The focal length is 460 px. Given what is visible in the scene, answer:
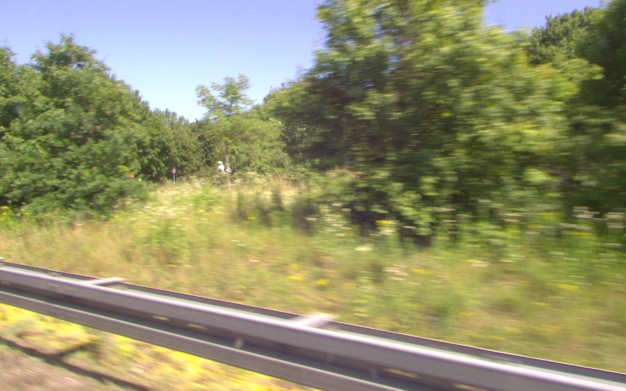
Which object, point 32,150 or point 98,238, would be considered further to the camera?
point 32,150

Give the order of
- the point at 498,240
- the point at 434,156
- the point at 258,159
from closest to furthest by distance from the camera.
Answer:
the point at 498,240, the point at 434,156, the point at 258,159

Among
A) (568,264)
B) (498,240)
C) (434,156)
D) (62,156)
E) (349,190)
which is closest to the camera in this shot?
(568,264)

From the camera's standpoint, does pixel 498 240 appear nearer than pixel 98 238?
Yes

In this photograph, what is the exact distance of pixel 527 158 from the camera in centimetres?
727

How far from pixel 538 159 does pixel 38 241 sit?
895 centimetres

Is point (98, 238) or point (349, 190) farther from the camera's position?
point (98, 238)

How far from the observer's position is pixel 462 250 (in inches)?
244

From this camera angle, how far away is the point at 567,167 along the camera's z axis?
6781 millimetres

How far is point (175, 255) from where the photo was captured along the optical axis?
7.16 meters

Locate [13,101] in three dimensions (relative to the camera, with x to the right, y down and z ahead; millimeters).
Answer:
(-7922, -2391, 12069)

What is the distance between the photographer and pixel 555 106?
642 centimetres

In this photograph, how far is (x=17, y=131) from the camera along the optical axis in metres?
12.1

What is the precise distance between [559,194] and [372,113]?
2.96m

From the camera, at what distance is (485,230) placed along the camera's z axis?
6015mm

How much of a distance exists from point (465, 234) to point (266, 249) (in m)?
2.90

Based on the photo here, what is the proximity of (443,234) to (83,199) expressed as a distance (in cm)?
817

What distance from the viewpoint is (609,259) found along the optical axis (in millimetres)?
5658

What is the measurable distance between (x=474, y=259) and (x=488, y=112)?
6.06ft

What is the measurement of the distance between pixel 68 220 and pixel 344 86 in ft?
21.0

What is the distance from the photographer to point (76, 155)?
10.8 meters

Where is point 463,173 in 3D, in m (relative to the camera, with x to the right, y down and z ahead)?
(2.11, -0.30, 6.53)

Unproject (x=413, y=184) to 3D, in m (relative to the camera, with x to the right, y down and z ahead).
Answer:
(1.47, -0.15, 6.78)
